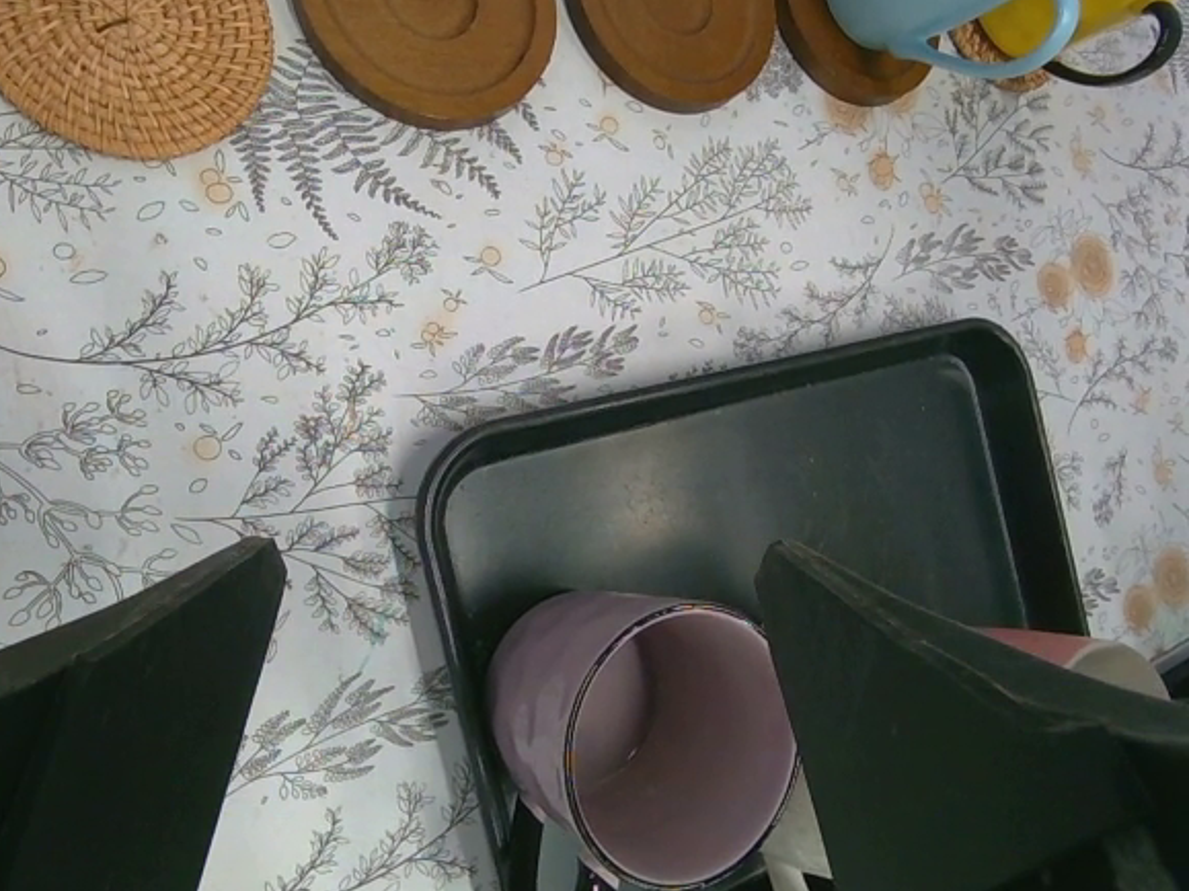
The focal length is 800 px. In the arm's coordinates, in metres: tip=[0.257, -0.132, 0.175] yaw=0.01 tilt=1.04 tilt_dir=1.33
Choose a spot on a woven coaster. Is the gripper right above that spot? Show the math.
Woven coaster: pixel (132, 50)
Where the gripper would land: (349, 544)
Gap right in the image ≈ -0.082 m
Gap up in the image ≈ 0.171 m
Image right, in the arm's axes = (cos(yaw), sin(yaw)) = (cos(0.01), sin(0.01)) = (1.000, 0.010)
Image up, in the arm's axes = (-sin(yaw), cos(yaw)) = (-0.010, 1.000)
Move = gap right · image right + gap up · image up = -0.082 · (1.000, 0.010) + 0.171 · (-0.010, 1.000) = (-0.084, 0.170) m
Target = tip + move = (0.257, -0.132) + (-0.084, 0.170) = (0.173, 0.038) m
Distance to move = √((-0.084)² + 0.170²) = 0.190 m
Lined up (within 0.02 m)? 0.190 ≥ 0.02, so no
